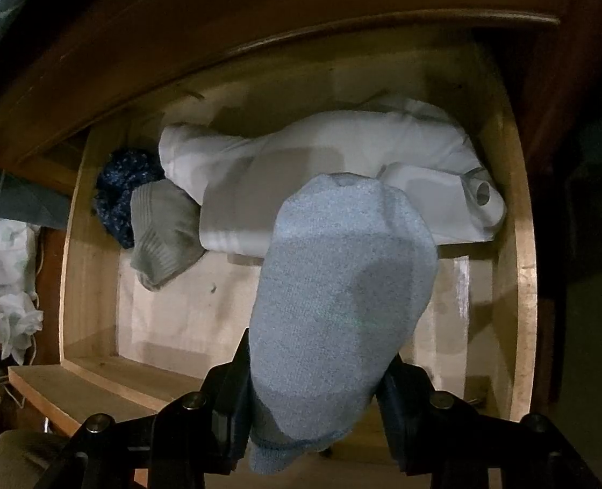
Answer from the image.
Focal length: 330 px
front-most of the point at column 521, row 408, the point at column 55, row 372: The point at column 521, row 408
camera range to the point at column 72, row 370: 9.1 inches
the point at column 521, row 408 ↔ the point at column 55, row 372 distance: 13.2 inches
the point at column 335, row 324 distance from the point at column 72, row 370: 10.8 inches
greater camera distance (the point at column 479, row 368, the point at column 335, row 324): The point at column 479, row 368
